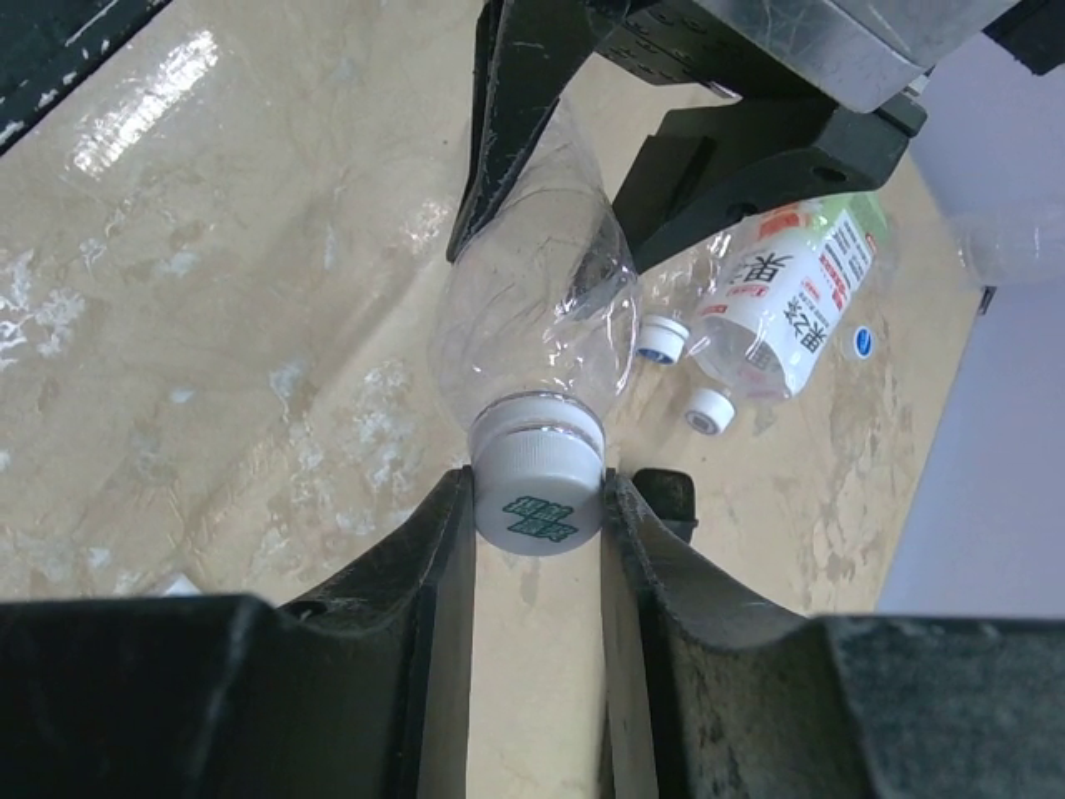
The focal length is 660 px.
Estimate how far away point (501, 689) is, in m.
0.390
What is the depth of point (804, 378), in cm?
44.5
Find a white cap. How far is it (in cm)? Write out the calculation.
Pixel: (538, 445)
Endpoints: (538, 395), (538, 555)
Apparent size = 555 − 395 = 160 px
True size ≈ 3.5 cm
Distance from the camera = focal length × true size ÷ apparent size = 660 × 3.5 ÷ 160 = 14.4 cm
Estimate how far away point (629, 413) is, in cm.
44.8
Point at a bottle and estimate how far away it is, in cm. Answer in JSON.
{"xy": [530, 350], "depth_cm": 15.9}
